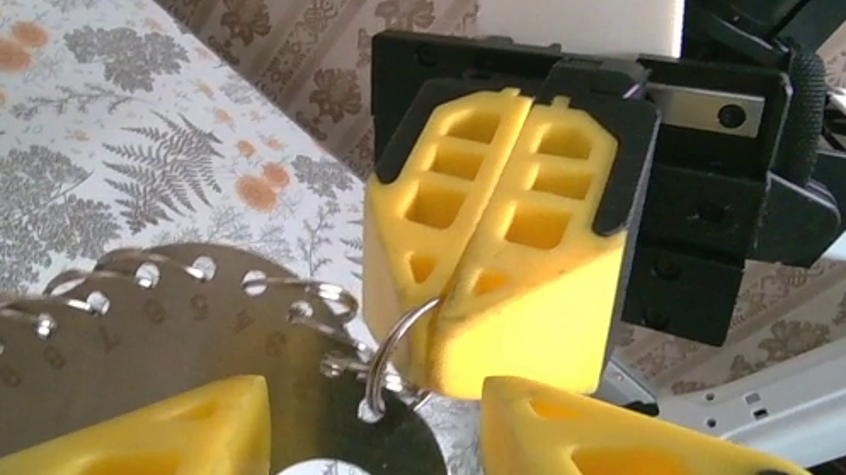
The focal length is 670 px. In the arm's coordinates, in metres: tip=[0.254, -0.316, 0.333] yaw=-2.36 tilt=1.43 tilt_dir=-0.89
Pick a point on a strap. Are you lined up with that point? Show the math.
Strap: at (157, 334)
Where the gripper would land if it went straight down: (326, 451)
Offset right in the image: about -0.029 m
Offset up in the image: about 0.013 m
Image right, in the arm's axes = (cos(yaw), sin(yaw)) = (cos(-2.36), sin(-2.36)) = (-0.710, -0.704)
Image up, in the arm's axes = (-sin(yaw), cos(yaw)) = (0.704, -0.710)
Move = offset right * image right + offset up * image up = -0.029 * (-0.710, -0.704) + 0.013 * (0.704, -0.710) = (0.030, 0.011) m
New position = tip + move = (0.254, -0.316) + (0.030, 0.011) = (0.284, -0.305) m
Length of the move = sqrt(0.030^2 + 0.011^2) = 0.032 m
Lined up (within 0.02 m)? 0.032 >= 0.02, so no
